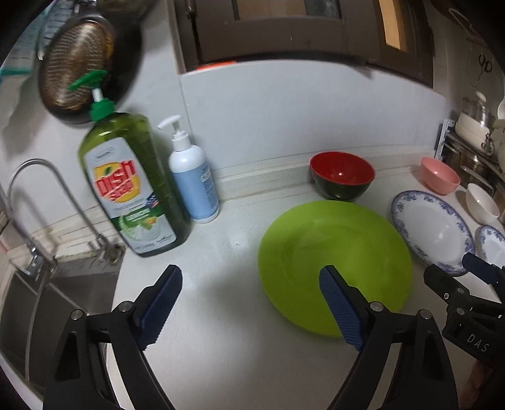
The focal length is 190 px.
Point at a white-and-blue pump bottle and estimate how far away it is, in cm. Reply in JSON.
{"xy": [188, 165], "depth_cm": 25.9}
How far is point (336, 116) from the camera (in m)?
0.317
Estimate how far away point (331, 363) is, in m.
0.145
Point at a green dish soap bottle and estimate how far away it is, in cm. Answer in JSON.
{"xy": [128, 181], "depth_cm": 20.3}
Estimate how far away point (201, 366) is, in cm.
16.0
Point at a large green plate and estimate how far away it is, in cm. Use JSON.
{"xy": [314, 235], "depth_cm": 27.7}
